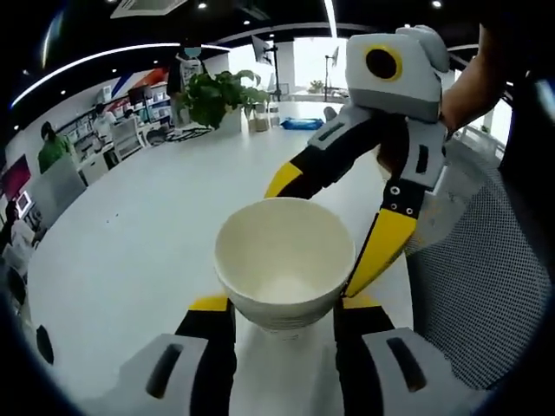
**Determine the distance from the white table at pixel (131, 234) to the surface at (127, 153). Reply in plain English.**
About 2755 millimeters.

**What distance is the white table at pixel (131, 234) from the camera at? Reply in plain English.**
It's roughly 272 millimeters from the lens.

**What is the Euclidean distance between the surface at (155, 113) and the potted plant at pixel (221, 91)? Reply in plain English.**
Estimated: 5319 millimeters.

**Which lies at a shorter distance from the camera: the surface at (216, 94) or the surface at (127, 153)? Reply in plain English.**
The surface at (216, 94) sits closer.

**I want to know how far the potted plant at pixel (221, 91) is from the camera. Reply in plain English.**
561 millimeters.

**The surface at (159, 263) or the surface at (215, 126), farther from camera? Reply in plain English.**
The surface at (215, 126), by depth.

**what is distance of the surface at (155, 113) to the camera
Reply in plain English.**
It's 3895 millimeters away.

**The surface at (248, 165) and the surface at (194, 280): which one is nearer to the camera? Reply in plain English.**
Looks like the surface at (194, 280).

